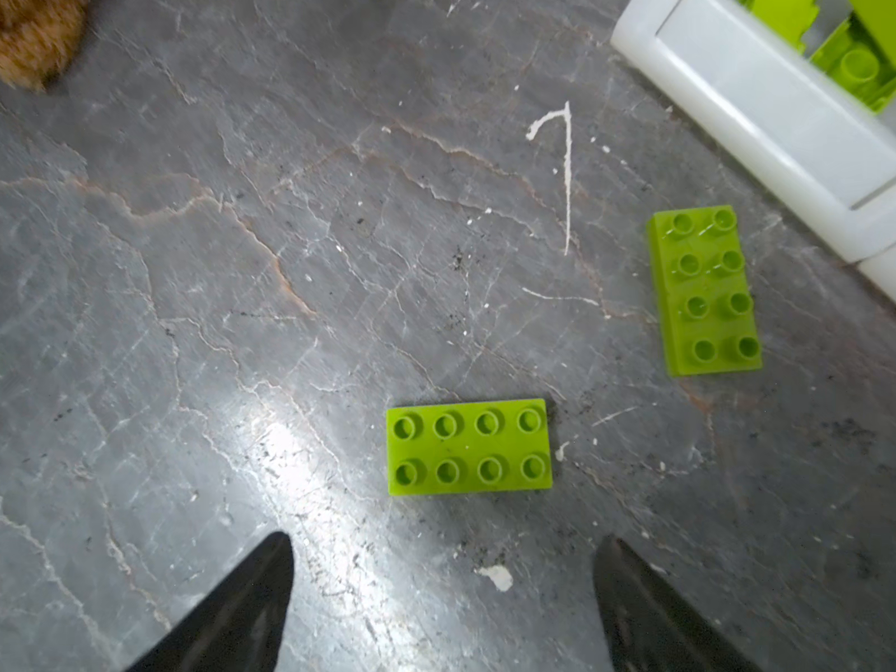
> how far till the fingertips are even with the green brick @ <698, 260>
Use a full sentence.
For the fingertips to be even with the green brick @ <698, 260>, the arm must advance 3 inches.
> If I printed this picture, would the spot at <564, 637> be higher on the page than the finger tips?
No.
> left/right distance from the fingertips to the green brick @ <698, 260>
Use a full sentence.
Centering the tool tip on the green brick @ <698, 260> calls for a sideways translation of 4 inches right.
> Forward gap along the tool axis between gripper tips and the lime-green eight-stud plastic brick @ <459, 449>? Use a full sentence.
Only counting the approach direction, the lime-green eight-stud plastic brick @ <459, 449> is forward of the fingertip plane by 2 inches.
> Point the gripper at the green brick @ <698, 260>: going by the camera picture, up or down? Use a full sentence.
To aim directly at the green brick @ <698, 260>, the end effector must shift, in its own camera frame, up.
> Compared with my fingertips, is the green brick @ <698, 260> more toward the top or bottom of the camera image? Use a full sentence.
The green brick @ <698, 260> is closer to the top edge than the fingertips.
